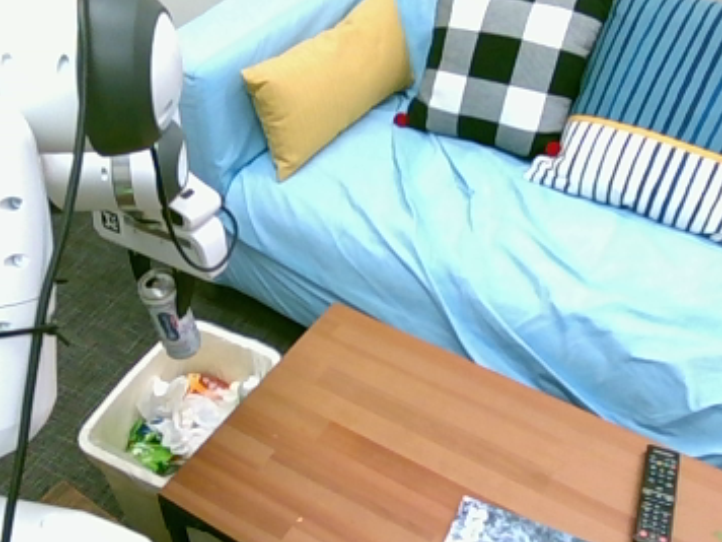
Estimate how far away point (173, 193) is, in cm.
87.3
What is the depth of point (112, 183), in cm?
83.9
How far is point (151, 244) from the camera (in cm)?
103.3
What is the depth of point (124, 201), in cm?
86.1
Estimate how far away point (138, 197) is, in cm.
85.6
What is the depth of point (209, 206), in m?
0.97
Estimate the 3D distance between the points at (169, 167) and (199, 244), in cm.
14.5
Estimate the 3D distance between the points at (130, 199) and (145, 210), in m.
0.11
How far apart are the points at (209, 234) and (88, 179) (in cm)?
18.5
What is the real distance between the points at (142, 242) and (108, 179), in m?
0.21
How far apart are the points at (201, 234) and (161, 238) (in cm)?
7.3
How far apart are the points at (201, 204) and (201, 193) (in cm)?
1.7
